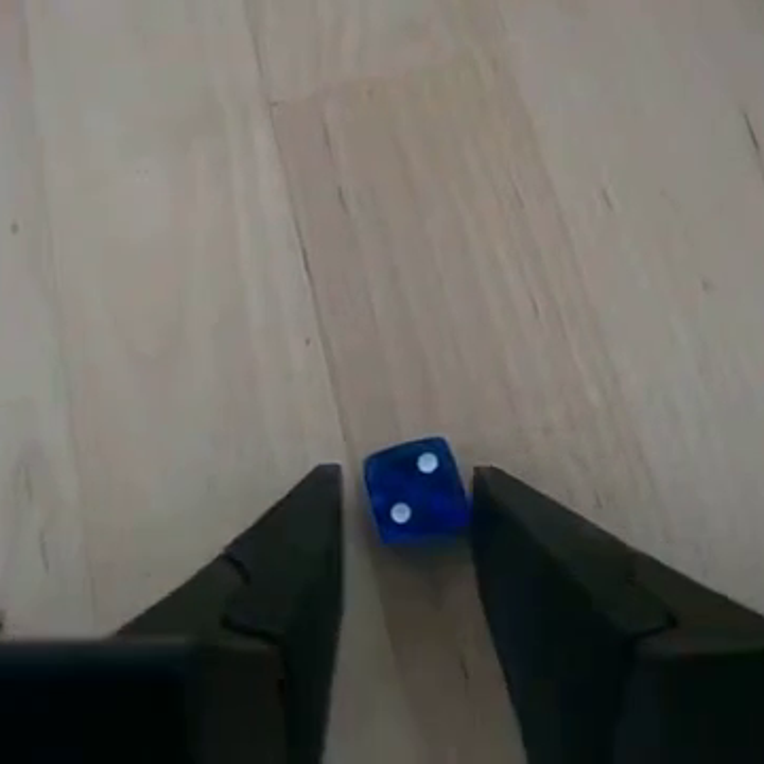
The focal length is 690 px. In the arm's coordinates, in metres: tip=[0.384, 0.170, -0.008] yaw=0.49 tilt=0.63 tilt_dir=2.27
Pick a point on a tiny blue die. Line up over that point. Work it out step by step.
Tiny blue die: pixel (414, 493)
Spot straight below the gripper: (416, 496)
Error right in the picture ≈ 0.000 m
Error up in the picture ≈ 0.000 m
Picture right, in the arm's axes = (cos(yaw), sin(yaw)) = (cos(0.49), sin(0.49)) = (0.882, 0.471)
Picture up, in the arm's axes = (-sin(yaw), cos(yaw)) = (-0.471, 0.882)
Move = error right · picture right + error up · picture up = 0.000 · (0.882, 0.471) + 0.000 · (-0.471, 0.882) = (0.000, 0.000) m
Target = tip + move = (0.384, 0.170) + (0.000, 0.000) = (0.384, 0.170) m
Distance to move = √(0.000² + 0.000²) = 0.000 m
Lined up before the move (within 0.02 m)? 0.000 < 0.02, so yes
